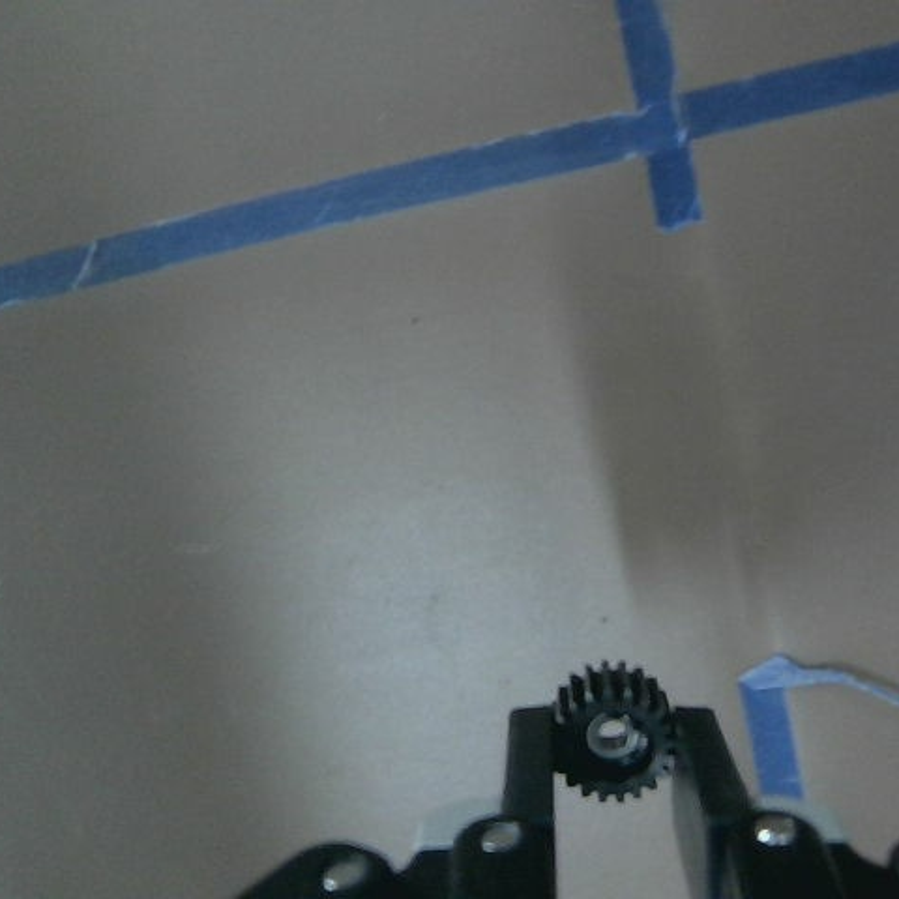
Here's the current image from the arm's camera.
From the wrist cam's point of view, where is the bearing gear relative to the gripper's aim, horizontally and vertically? Answer in a sentence. The horizontal and vertical correction to target the bearing gear is 0.0 cm right and 0.7 cm up.
